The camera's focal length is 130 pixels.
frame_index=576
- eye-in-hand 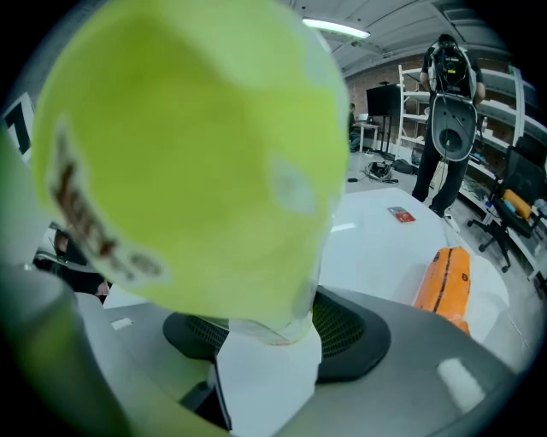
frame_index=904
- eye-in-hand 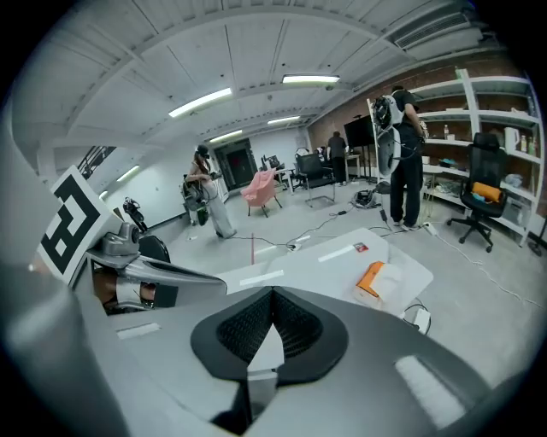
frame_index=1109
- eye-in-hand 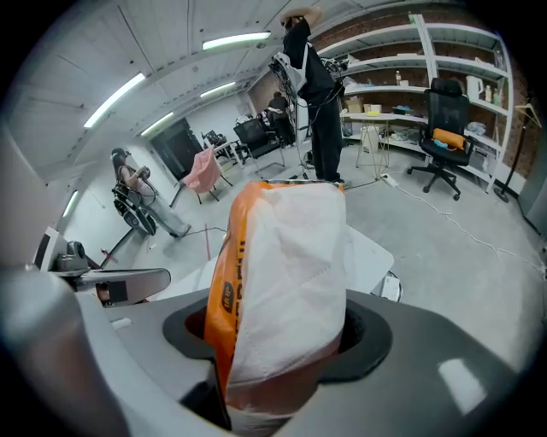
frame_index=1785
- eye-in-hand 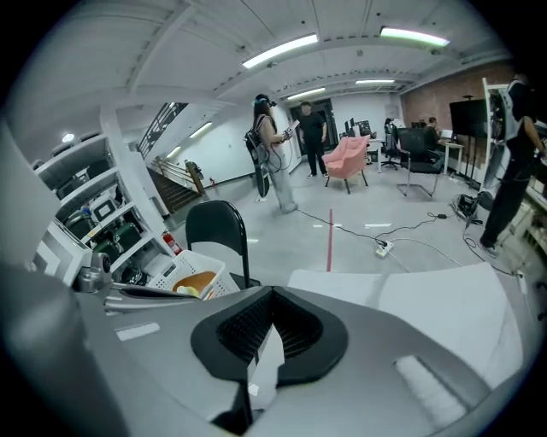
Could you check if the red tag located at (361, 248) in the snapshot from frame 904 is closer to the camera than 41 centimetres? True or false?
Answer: false
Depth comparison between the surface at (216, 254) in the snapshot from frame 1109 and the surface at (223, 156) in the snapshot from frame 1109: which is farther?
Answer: the surface at (223, 156) in the snapshot from frame 1109
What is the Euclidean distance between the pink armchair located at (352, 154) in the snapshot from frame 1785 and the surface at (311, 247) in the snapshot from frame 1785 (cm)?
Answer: 173 centimetres
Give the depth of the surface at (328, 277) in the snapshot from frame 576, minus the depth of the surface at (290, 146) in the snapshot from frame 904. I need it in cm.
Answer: -504 centimetres
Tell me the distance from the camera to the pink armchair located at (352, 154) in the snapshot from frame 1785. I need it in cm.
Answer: 176 centimetres
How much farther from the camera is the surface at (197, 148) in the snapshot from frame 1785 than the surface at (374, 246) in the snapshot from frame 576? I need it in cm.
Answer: 419 centimetres
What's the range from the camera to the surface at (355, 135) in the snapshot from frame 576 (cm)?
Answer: 261 centimetres
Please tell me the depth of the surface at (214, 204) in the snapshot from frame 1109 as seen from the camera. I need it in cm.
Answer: 212 centimetres
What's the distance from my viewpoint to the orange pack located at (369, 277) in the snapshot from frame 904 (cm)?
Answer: 36 centimetres
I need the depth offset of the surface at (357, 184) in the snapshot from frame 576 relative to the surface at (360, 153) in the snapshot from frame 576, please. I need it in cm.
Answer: -133 centimetres
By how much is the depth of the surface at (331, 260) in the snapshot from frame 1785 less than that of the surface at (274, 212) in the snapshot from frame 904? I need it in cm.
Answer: 162 centimetres
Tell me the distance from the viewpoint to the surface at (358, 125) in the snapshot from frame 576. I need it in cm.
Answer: 247 centimetres
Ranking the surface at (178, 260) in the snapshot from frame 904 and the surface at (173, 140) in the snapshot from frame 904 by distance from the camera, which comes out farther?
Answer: the surface at (173, 140) in the snapshot from frame 904
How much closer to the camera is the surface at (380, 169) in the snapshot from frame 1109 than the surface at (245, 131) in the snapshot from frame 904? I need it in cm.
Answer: 315 centimetres
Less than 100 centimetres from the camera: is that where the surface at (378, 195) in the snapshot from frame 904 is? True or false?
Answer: false
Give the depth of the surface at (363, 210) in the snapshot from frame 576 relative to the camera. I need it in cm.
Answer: 31 centimetres
